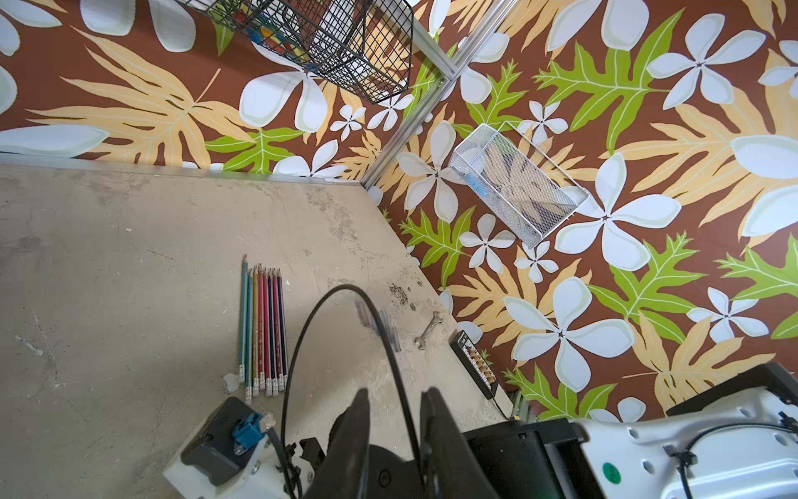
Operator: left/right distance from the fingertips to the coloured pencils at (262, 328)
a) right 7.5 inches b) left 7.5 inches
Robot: b)
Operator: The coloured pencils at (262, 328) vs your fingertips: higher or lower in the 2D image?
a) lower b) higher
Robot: b)
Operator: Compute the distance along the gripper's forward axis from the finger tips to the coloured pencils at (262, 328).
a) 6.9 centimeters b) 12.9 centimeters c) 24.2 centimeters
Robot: c)
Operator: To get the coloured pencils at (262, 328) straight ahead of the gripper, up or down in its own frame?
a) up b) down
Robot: b)
